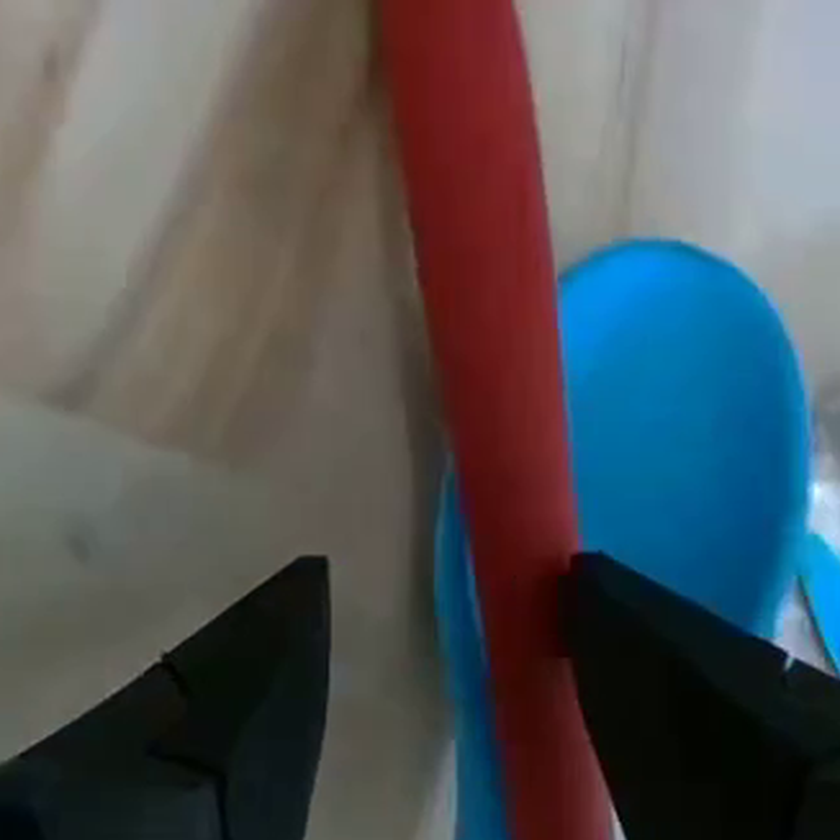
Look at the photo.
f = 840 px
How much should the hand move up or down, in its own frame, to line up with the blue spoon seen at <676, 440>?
0.4 inches up in the wrist view.

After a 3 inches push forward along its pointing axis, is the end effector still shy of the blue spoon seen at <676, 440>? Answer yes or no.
no

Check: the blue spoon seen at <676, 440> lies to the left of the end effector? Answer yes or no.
no

